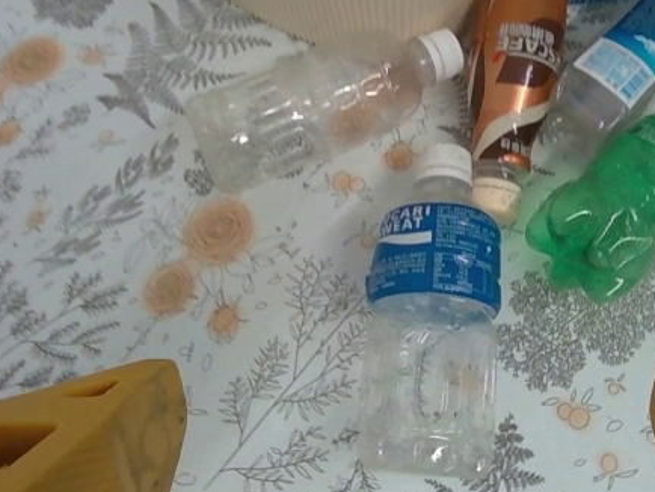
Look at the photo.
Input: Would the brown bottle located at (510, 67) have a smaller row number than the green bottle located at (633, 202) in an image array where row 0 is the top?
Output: yes
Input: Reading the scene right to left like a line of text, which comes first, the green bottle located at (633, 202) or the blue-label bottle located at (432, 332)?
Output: the green bottle
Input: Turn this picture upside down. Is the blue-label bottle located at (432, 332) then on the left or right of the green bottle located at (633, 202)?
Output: right
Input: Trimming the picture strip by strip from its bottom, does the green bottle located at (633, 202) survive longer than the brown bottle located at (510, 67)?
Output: no
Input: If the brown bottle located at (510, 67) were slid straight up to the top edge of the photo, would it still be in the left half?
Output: no
